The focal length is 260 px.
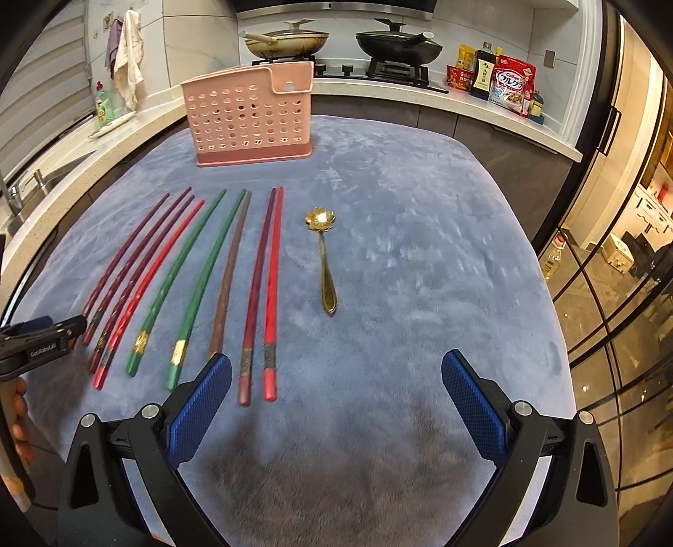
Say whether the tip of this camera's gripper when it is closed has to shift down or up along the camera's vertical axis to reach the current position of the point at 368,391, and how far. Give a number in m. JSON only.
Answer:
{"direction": "down", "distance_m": 0.035}

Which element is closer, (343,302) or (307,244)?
(343,302)

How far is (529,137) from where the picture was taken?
0.57 m

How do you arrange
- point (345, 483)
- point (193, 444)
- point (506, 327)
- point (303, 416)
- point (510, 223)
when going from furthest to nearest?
point (510, 223) → point (506, 327) → point (303, 416) → point (345, 483) → point (193, 444)

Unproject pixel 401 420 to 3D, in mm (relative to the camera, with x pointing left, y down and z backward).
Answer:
(-40, 89, -147)

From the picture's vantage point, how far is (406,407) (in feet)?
0.50

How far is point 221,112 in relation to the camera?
0.904 feet

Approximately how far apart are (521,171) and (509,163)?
6.5 cm

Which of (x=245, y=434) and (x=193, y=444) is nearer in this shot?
(x=193, y=444)

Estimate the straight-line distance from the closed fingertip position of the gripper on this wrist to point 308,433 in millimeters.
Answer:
61

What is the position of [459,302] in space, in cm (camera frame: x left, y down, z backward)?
(-10.4, 1.7, -20.5)

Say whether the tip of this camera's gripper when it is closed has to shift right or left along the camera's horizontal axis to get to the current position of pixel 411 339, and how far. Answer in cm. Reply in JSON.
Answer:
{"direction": "right", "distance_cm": 5.2}

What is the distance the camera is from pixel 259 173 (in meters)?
0.32

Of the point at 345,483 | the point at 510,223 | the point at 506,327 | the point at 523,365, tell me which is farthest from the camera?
the point at 510,223

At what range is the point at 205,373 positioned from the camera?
0.09 metres

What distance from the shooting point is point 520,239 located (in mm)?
265

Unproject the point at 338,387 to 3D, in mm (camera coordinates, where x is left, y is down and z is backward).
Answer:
(0, 68, -161)

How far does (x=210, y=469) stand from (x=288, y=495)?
0.05 meters

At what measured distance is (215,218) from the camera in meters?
0.26

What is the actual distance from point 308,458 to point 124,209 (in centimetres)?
39.0

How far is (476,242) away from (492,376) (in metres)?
0.15

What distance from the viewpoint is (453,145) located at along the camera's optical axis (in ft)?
1.45

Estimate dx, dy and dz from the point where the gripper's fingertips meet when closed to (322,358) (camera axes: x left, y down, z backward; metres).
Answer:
(0.012, 0.015, -0.044)

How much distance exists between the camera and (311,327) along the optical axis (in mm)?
187

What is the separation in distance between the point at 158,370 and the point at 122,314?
0.08 m

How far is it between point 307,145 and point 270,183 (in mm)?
94

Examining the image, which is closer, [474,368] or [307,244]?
[474,368]
